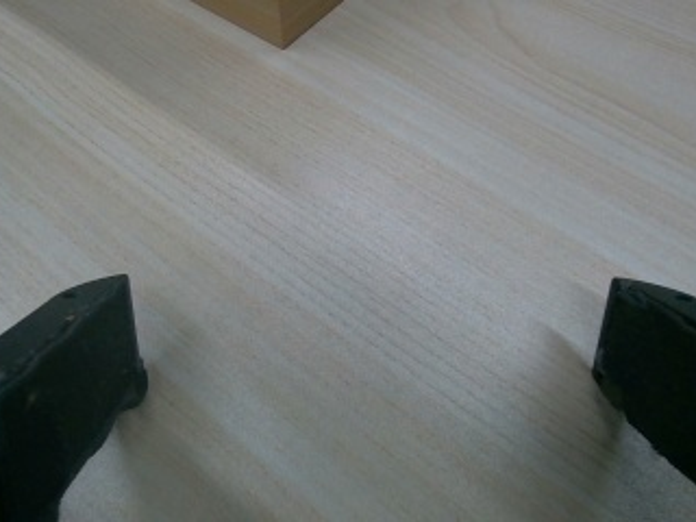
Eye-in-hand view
**Question:** Find the real distance, not the image one, between pixel 229,46 and pixel 523,264. Give it in centimetres. Answer in JSON.
**Answer:** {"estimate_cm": 10.5}

**Question:** Please report the distance between the lens and pixel 296,166. Give it in centimetres. Answer in JSON.
**Answer:** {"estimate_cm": 12.2}

**Question:** What's the distance to pixel 229,46 from the camera position, in centimetres? Answer in JSON.
**Answer:** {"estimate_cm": 14.1}

**Question:** Pixel 634,44 and pixel 516,440: which is further from the camera? Answer in JSON.
**Answer:** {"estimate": "pixel 634,44"}

**Question:** How far does pixel 351,262 lie from the point of view of this shot, in centimetres? Answer in JSON.
**Answer:** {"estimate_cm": 11.1}

**Question:** What's the depth of pixel 272,275 in this frame, in centimetres? Answer in JSON.
**Answer:** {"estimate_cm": 10.8}

